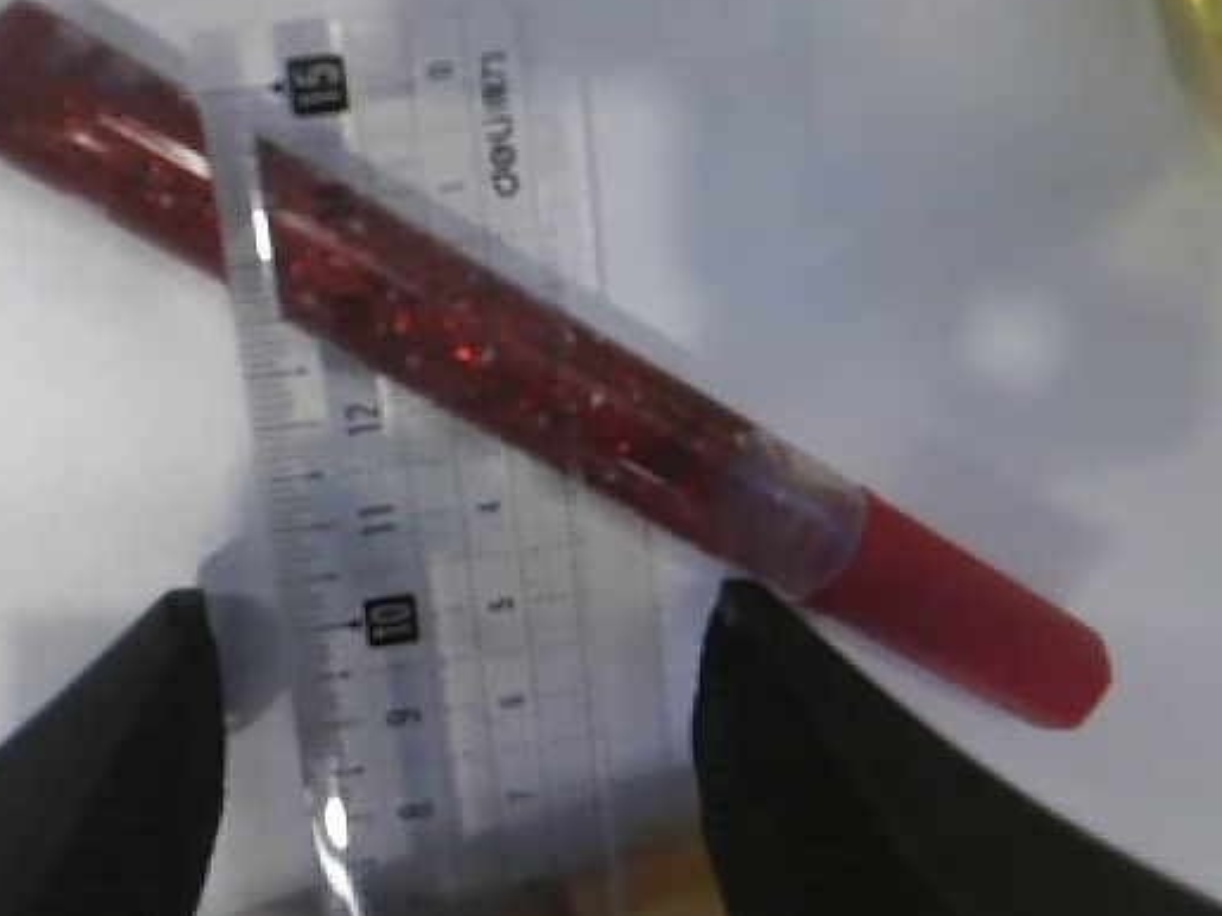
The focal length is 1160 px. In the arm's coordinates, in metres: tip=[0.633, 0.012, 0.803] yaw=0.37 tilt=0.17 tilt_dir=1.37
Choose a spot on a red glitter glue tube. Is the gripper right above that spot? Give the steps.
Red glitter glue tube: at (32, 86)
Spot straight below the gripper: (456, 617)
Offset right in the image ≈ -0.037 m
Offset up in the image ≈ 0.053 m
Image right, in the arm's axes = (cos(yaw), sin(yaw)) = (cos(0.37), sin(0.37)) = (0.932, 0.362)
Image up, in the arm's axes = (-sin(yaw), cos(yaw)) = (-0.362, 0.932)
Move = offset right * image right + offset up * image up = -0.037 * (0.932, 0.362) + 0.053 * (-0.362, 0.932) = (-0.054, 0.036) m
New position = tip + move = (0.633, 0.012) + (-0.054, 0.036) = (0.579, 0.048) m
Distance to move = sqrt((-0.054)^2 + 0.036^2) = 0.065 m
Lined up (within 0.02 m)? 0.065 >= 0.02, so no
